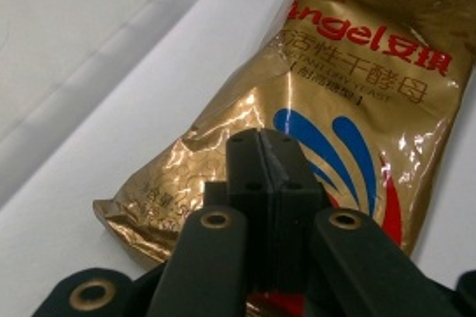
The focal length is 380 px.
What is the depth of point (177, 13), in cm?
20.3
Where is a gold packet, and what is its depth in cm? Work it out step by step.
Pixel: (350, 111)
Edge pixels: (262, 47), (430, 196)
Span in the image = √((430 - 262)² + (196 - 47)²) = 225 px
Real span ≈ 7.1 cm
Distance = focal length × real span / span in the image = 380 × 7.1 / 225 = 12.0 cm
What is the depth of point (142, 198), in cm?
11.4
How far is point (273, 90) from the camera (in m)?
0.12
